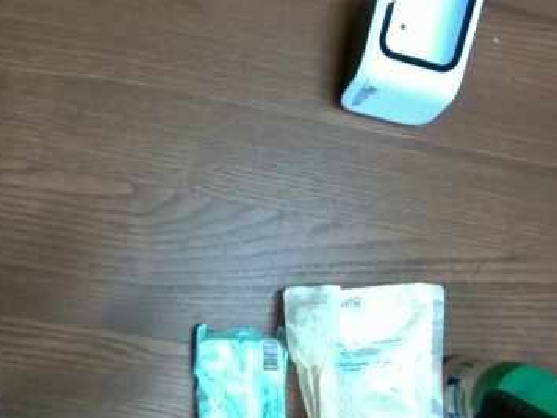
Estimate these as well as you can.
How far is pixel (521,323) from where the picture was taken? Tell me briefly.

19.4 inches from the camera.

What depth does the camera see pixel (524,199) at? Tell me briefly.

20.5 inches from the camera.

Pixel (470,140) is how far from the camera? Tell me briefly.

It's about 20.3 inches away.

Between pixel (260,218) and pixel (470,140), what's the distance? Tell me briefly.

Close to 8.9 inches.

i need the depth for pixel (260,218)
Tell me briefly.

Approximately 17.5 inches.

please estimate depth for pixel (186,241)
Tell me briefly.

Around 16.7 inches.

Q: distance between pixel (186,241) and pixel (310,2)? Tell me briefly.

They're about 10.2 inches apart.

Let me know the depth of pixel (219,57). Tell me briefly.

Maybe 18.3 inches.

